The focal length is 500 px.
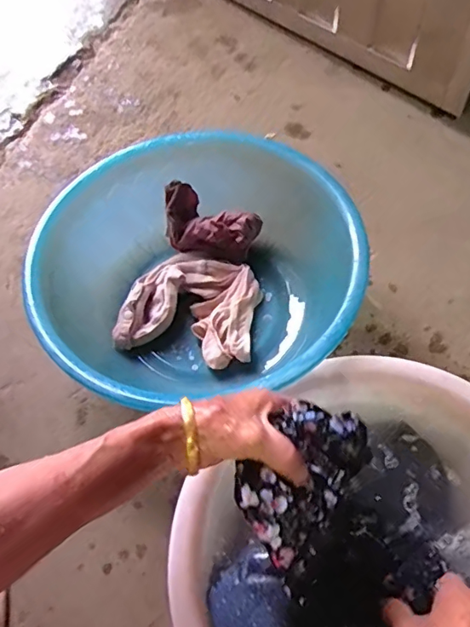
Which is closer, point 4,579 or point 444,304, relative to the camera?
point 4,579

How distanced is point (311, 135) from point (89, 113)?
39.3 cm

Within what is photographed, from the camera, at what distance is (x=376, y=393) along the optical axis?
1.723 ft

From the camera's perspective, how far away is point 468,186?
777 mm

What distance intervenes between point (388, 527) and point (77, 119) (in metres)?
0.804

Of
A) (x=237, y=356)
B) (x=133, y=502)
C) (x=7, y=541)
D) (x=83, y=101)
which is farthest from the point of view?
(x=83, y=101)

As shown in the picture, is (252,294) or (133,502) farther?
(252,294)

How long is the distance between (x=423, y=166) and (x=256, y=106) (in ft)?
1.003

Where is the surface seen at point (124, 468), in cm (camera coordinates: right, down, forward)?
(-7.8, 10.9, 35.1)

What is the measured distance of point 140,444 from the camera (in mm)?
357

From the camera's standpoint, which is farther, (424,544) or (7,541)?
(424,544)

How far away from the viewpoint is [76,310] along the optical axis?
0.619m

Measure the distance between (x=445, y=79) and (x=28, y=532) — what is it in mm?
839

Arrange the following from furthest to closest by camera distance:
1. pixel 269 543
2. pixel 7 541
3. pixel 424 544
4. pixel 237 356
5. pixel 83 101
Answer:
pixel 83 101
pixel 237 356
pixel 424 544
pixel 269 543
pixel 7 541

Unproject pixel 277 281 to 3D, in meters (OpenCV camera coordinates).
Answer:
(0.061, -0.045, 0.700)

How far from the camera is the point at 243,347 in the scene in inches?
24.57

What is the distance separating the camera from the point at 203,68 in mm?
925

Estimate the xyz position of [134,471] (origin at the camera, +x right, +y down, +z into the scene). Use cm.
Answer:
(-7.2, 11.3, 35.5)

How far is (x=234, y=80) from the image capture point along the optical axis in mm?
917

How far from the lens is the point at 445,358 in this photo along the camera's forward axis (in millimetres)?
643

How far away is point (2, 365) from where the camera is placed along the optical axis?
0.664 meters

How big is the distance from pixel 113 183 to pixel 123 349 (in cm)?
22.2

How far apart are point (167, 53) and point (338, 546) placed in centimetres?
89.5
